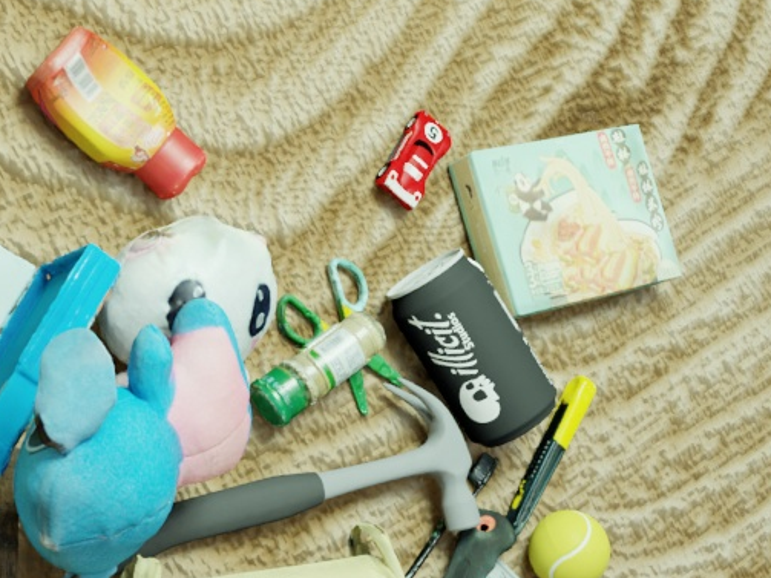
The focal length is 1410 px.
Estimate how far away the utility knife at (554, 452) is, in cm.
116.6
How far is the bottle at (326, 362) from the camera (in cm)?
105.8
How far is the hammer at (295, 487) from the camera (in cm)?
103.8
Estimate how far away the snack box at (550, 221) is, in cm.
121.1
